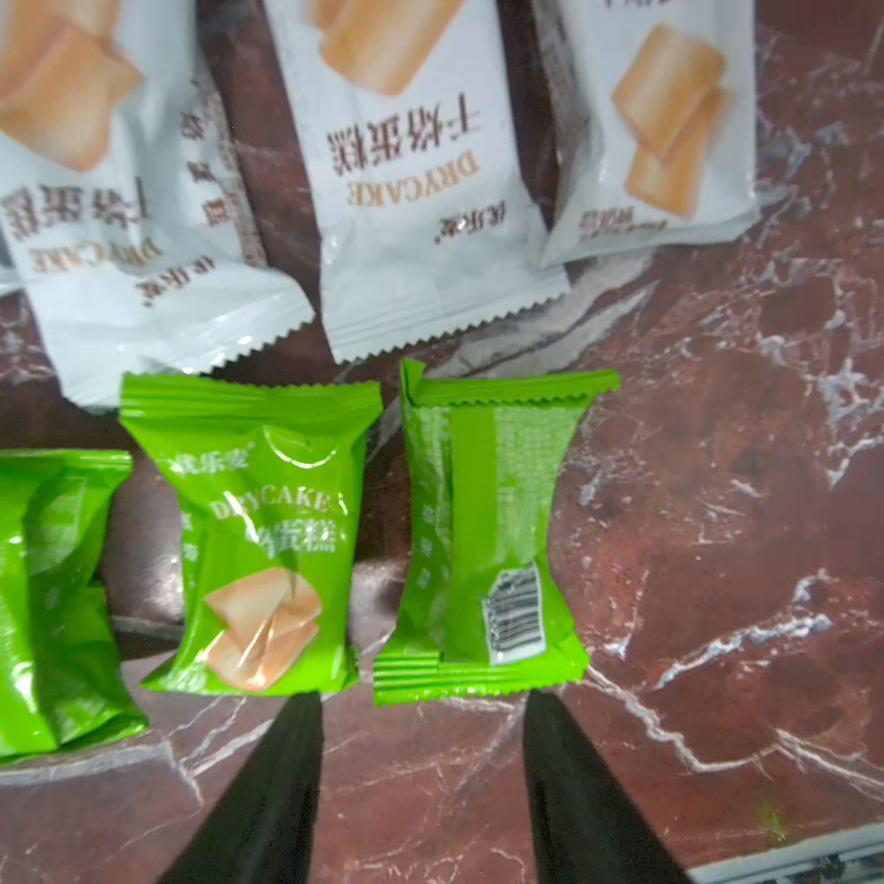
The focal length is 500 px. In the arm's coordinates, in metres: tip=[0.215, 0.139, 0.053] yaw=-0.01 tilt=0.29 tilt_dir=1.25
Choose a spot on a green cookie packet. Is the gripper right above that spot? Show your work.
Green cookie packet: at (485, 633)
Spot straight below the gripper: (414, 639)
Offset right in the picture ≈ 0.016 m
Offset up in the picture ≈ 0.003 m
Picture right, in the arm's axes = (cos(yaw), sin(yaw)) = (cos(-0.01), sin(-0.01)) = (1.000, -0.010)
Picture up, in the arm's axes = (-sin(yaw), cos(yaw)) = (0.010, 1.000)
Move = offset right × picture right + offset up × picture up = 0.016 × (1.000, -0.010) + 0.003 × (0.010, 1.000) = (0.016, 0.003) m
Goal = tip + move = (0.215, 0.139) + (0.016, 0.003) = (0.231, 0.142) m
Length of the move = √(0.016² + 0.003²) = 0.016 m
Lined up (within 0.02 m)? 0.016 < 0.02, so yes
